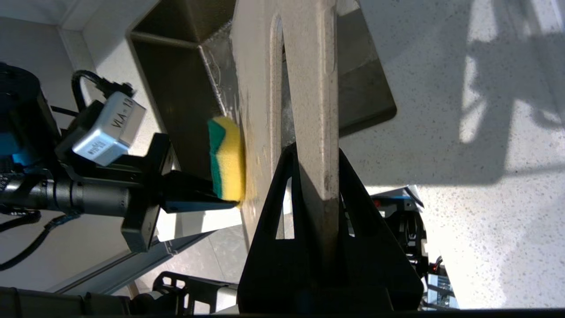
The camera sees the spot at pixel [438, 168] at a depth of 0.397 m.
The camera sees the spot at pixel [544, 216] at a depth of 0.341 m.
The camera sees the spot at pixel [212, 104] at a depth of 0.831 m.
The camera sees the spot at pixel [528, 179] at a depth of 0.344 m.
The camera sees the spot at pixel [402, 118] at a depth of 0.412 m.
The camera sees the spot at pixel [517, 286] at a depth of 0.361 m.
